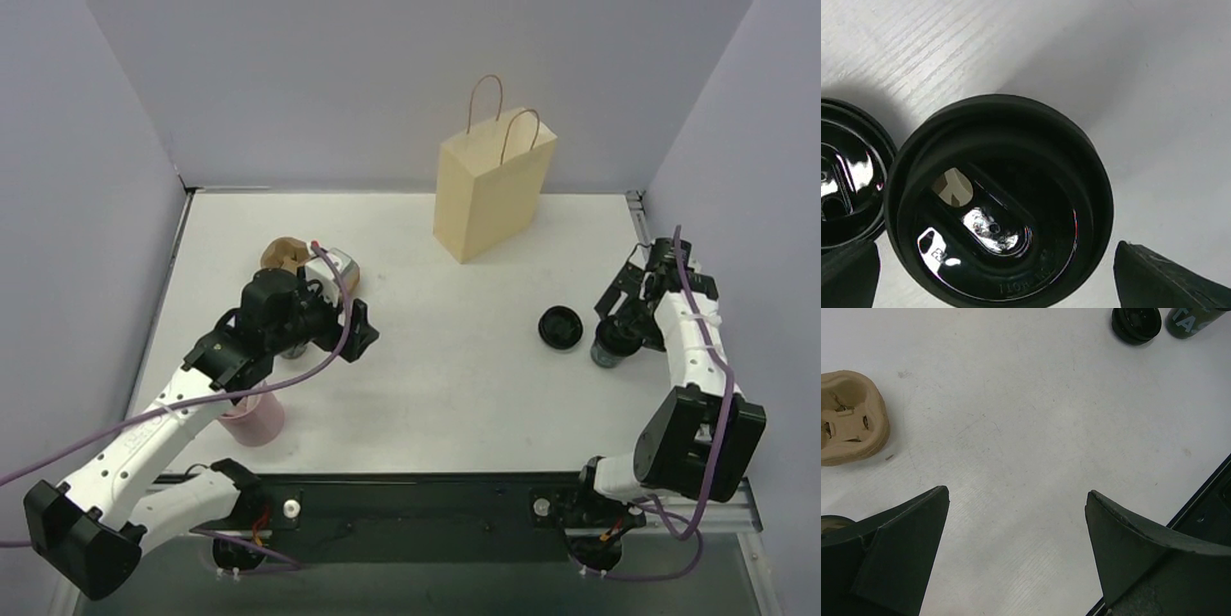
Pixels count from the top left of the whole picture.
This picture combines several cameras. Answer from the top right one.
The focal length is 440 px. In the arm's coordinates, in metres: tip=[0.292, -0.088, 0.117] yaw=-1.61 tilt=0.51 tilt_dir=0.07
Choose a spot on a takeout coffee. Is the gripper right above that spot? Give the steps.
Takeout coffee: pixel (998, 204)
Going straight down, the gripper lands at: (989, 212)
Offset right in the picture ≈ 0.004 m
Offset up in the picture ≈ 0.003 m
Picture right, in the arm's axes = (cos(yaw), sin(yaw)) = (cos(-1.61), sin(-1.61)) = (-0.039, -0.999)
Picture up, in the arm's axes = (-sin(yaw), cos(yaw)) = (0.999, -0.039)
Move = offset right × picture right + offset up × picture up = 0.004 × (-0.039, -0.999) + 0.003 × (0.999, -0.039) = (0.003, -0.004) m
Target = tip + move = (0.292, -0.088) + (0.003, -0.004) = (0.295, -0.092) m
Length of the move = √(0.003² + (-0.004)²) = 0.005 m
Lined up (within 0.02 m)? 0.005 < 0.02, so yes
